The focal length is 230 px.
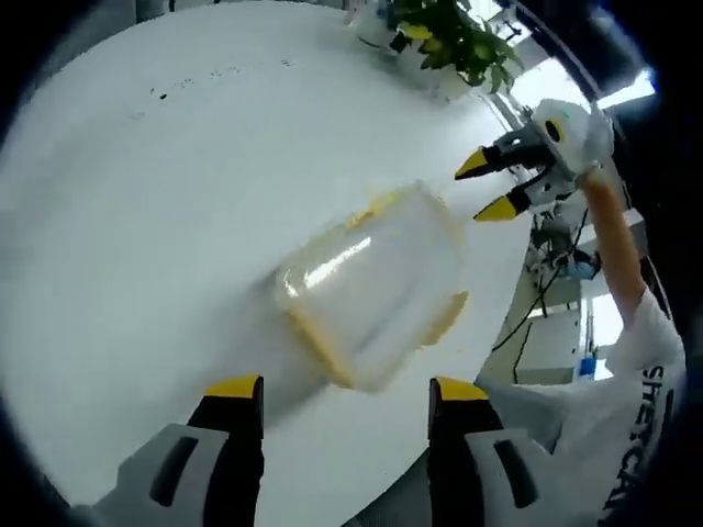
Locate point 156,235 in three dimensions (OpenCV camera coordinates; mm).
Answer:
(-168, -32, 152)

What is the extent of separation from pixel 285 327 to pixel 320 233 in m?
0.097

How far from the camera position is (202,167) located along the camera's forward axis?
7.14 inches

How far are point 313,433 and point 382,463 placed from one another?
0.106 m

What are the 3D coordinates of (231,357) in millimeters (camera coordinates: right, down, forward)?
(-95, 70, 165)

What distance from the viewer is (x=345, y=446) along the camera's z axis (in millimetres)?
190

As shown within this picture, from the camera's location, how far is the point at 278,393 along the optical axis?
0.176 metres

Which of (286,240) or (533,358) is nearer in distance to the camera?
(286,240)

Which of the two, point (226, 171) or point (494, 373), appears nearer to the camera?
point (226, 171)

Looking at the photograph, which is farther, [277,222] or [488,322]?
[488,322]

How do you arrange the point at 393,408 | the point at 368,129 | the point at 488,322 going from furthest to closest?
the point at 488,322 > the point at 368,129 > the point at 393,408

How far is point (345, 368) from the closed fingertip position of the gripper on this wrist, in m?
0.022

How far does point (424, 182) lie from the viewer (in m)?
0.325

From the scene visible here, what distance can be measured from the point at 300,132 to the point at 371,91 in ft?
0.697

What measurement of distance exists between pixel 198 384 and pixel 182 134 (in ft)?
0.827

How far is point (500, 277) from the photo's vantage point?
386 mm

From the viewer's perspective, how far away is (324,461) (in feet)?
0.578

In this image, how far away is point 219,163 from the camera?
0.190 m

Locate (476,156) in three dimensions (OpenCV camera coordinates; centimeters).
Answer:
(14.9, -13.3, 21.5)

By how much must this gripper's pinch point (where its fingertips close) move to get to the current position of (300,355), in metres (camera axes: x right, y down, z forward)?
(-0.039, 0.023, 0.069)

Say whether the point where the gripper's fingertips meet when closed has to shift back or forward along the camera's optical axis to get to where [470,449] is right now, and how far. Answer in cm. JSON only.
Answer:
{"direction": "back", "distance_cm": 7.8}

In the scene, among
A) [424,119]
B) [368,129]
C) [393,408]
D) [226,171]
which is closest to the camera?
[226,171]

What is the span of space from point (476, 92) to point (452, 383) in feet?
4.381

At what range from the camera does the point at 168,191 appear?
16.2 centimetres

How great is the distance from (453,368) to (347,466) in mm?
189

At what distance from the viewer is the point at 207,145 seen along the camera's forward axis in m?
0.186

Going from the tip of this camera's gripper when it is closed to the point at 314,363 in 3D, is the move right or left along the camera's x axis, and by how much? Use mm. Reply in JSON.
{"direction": "left", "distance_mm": 27}
